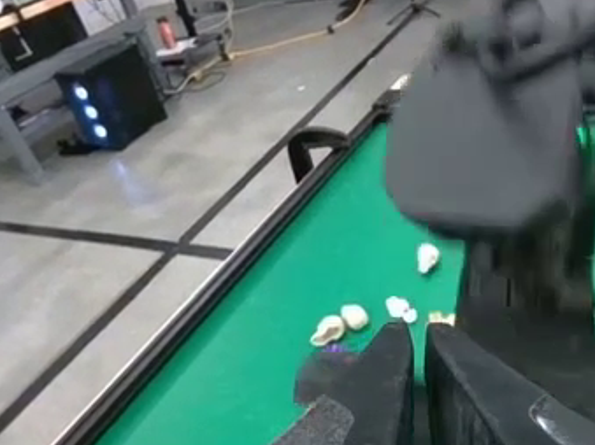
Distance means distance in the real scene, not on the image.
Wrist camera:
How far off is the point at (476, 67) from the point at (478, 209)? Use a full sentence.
distance from the point at (478, 209) to the point at (476, 67) is roughly 0.05 metres
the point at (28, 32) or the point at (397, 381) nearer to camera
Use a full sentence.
Comparing the point at (28, 32) with the point at (397, 381), the nearer to the camera is the point at (397, 381).
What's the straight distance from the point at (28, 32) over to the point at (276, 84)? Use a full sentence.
The 3D distance between the point at (28, 32) and the point at (276, 84) comes to 1.33 metres.
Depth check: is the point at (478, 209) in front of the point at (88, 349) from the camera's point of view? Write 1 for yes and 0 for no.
1
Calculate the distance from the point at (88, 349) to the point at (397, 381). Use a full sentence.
The Euclidean distance from the point at (88, 349) to the point at (397, 381) measures 1.92 metres.
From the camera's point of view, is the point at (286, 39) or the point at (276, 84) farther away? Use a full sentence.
Seen from the camera, of the point at (276, 84) and the point at (286, 39) the further one is the point at (286, 39).
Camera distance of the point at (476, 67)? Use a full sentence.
From the lens, the point at (476, 67) is about 0.19 metres away.
